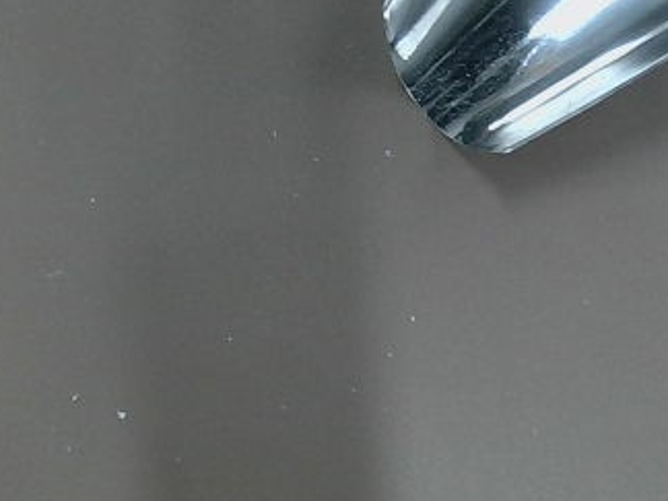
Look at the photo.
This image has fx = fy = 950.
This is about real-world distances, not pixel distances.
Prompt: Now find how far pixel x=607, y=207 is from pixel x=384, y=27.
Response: 107 mm

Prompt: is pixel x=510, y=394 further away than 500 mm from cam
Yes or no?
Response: No

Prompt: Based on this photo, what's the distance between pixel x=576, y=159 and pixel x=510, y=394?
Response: 91 mm

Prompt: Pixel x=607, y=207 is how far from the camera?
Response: 341 mm

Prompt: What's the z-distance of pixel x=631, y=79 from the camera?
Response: 313 mm

